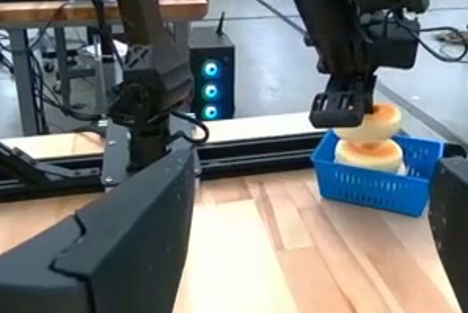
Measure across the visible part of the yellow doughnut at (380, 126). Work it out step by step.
True size ≈ 7.5 cm
Edge pixels: (350, 141), (400, 111)
Apparent size = √((400 - 350)² + (141 - 111)²) = 58 px
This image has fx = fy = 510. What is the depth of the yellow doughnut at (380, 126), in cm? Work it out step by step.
Depth = focal length × true size / apparent size = 510 × 7.5 / 58 = 65.9 cm
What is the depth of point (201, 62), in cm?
264.3
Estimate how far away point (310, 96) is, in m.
3.188
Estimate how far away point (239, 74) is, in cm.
356.5
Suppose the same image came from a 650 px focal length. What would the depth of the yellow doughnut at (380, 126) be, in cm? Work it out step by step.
Depth = focal length × true size / apparent size = 650 × 7.5 / 58 = 84.1 cm
